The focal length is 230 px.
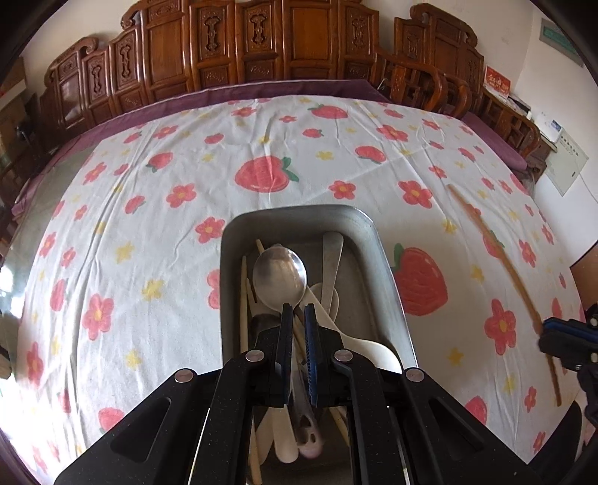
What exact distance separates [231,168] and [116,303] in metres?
0.228

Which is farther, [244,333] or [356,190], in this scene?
[356,190]

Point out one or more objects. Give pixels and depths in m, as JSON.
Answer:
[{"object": "tray", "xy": [385, 269], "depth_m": 0.161}, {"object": "spoon", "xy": [279, 278], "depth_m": 0.170}]

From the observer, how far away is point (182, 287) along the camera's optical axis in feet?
0.662

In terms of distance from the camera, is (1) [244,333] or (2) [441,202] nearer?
(1) [244,333]

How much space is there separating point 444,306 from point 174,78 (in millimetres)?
1313

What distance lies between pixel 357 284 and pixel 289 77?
43.64 inches

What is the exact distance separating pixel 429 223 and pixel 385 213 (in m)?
0.063

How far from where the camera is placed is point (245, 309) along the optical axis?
176 mm

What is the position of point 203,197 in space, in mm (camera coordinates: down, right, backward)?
(-71, -119, -265)

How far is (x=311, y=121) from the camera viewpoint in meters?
0.379

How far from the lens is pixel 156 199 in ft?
0.867

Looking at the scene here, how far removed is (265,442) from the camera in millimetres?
105

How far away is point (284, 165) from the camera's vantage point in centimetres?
30.0

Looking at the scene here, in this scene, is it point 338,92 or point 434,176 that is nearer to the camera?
point 434,176

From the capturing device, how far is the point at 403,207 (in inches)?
10.53

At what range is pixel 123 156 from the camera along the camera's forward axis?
1.090 ft

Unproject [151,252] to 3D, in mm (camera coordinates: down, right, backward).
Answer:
(-2, -166, -221)
